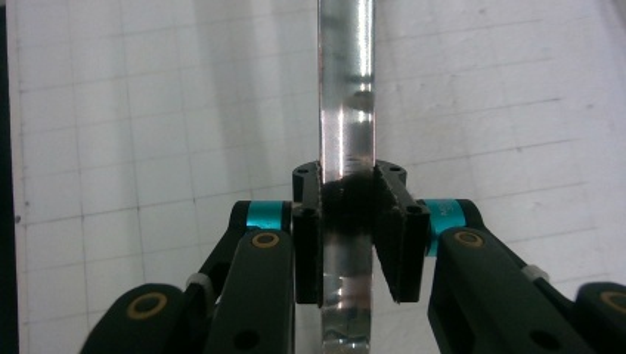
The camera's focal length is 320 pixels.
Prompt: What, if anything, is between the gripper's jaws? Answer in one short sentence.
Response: A long, shiny metallic-looking strip is between the jaws.

Prompt: distance camera the spot at x=347, y=148
In centimeters, please. Number only.
Response: 8.4

Prompt: How big is the depth gap between the point at x=377, y=136 and the point at x=406, y=244? In centimeters, please. Number only.
Response: 6.8

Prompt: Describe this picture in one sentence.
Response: A black two-fingered gripper with teal accents is closed around a long, shiny strip above a white surface marked with faint grid lines.

Prompt: What distance separates the point at x=360, y=30 from the camera? In centimeters, please. Number only.
Response: 8.1

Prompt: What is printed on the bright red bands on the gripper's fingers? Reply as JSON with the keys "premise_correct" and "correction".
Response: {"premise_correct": false, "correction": "The bands on the gripper are teal blue, not red, and no printing on them can be read clearly."}

Prompt: What's the range from the camera to the point at x=21, y=34? In centimeters, please. Number only.
Response: 14.4

